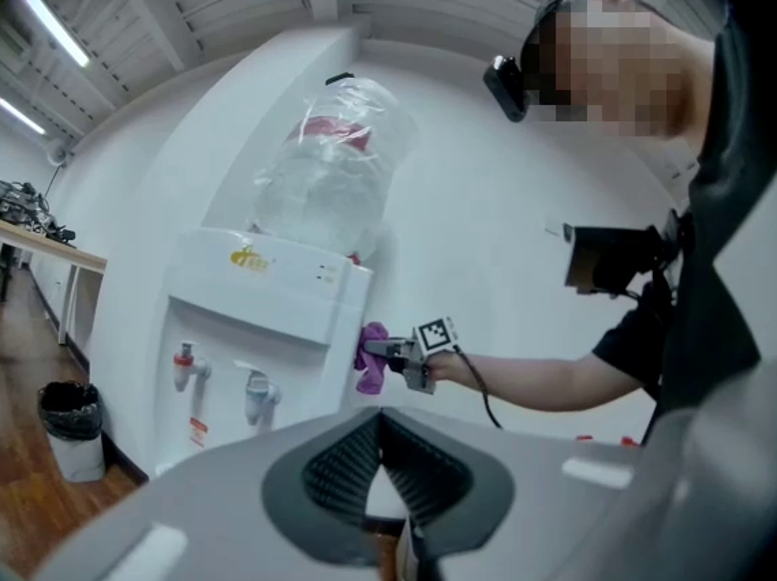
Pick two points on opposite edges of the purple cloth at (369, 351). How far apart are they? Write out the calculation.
Real span ≈ 16.6 cm
Edges: (368, 393), (371, 322)
Span in pixels = √((371 − 368)² + (393 − 322)²) = 71 px
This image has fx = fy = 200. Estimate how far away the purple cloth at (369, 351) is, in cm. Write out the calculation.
Depth = focal length × real span / span in pixels = 200 × 16.6 / 71 = 46.8 cm
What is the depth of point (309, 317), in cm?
21.6
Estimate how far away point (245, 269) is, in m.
0.222
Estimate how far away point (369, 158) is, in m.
0.319
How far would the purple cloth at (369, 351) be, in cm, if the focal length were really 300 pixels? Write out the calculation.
Depth = focal length × real span / span in pixels = 300 × 16.6 / 71 = 70.1 cm
